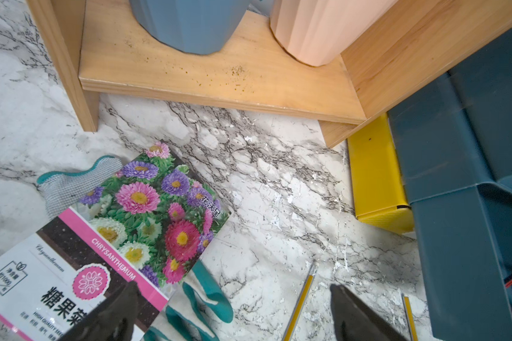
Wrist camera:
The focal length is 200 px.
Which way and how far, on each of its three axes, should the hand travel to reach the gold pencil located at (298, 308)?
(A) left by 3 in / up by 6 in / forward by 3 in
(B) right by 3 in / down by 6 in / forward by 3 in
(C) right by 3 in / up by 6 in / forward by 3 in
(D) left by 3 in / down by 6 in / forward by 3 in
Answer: (B)
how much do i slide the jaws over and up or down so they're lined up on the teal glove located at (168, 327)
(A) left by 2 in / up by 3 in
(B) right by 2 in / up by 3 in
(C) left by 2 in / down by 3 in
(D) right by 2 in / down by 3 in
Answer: (C)
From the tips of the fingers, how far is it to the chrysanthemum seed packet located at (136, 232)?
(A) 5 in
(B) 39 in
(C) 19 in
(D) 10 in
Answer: (A)
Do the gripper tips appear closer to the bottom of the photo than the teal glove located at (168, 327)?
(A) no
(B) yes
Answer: (A)
